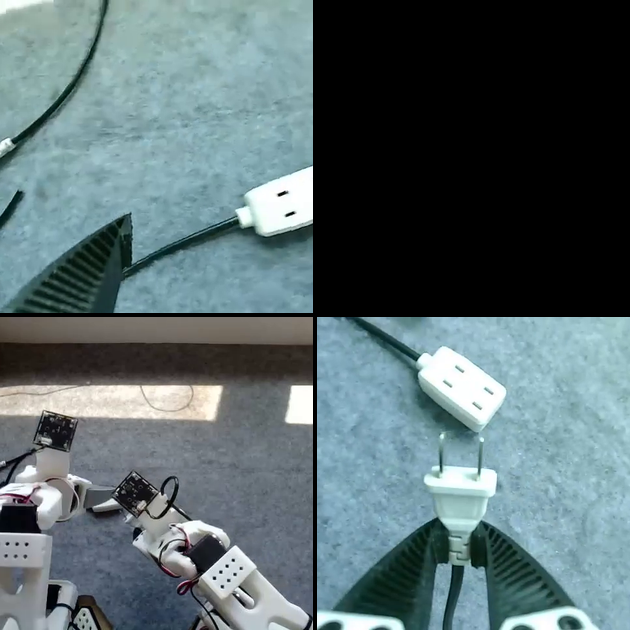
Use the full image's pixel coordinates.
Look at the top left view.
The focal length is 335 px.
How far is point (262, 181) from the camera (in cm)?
20.5
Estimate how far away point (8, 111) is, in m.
0.243
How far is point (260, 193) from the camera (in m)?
0.188
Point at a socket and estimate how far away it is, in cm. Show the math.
Position in the image: (297, 199)
Opposite edges: (282, 177), (300, 227)
Apparent size = √((300 − 282)² + (227 − 177)²) = 53 px
Actual size ≈ 2.8 cm
Depth = focal length × actual size ÷ apparent size = 335 × 2.8 ÷ 53 = 17.7 cm
